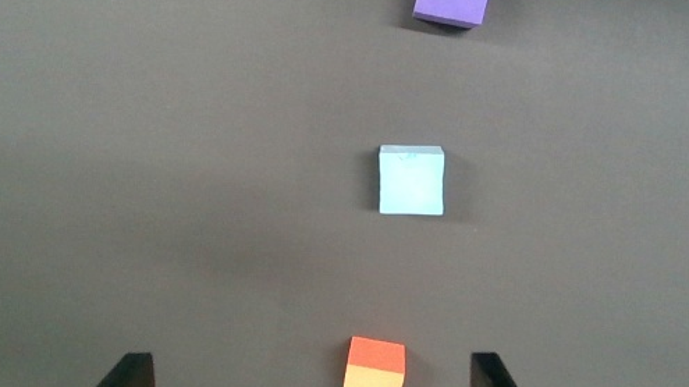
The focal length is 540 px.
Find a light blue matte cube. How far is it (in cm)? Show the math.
Pixel: (412, 169)
Edge pixels: (411, 146), (411, 213)
Apparent size = 213 - 146 = 67 px
True size: about 6.6 cm
Distance from the camera = focal length * true size / apparent size = 540 * 6.6 / 67 = 53.2 cm
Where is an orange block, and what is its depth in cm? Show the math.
Pixel: (376, 364)
Edge pixels: (345, 376), (401, 385)
Apparent size = sqrt((401 - 345)^2 + (385 - 376)^2) = 57 px
True size: about 5.9 cm
Distance from the camera = focal length * true size / apparent size = 540 * 5.9 / 57 = 55.9 cm
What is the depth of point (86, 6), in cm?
57.5
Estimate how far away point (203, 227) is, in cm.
60.9
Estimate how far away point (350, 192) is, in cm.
58.4
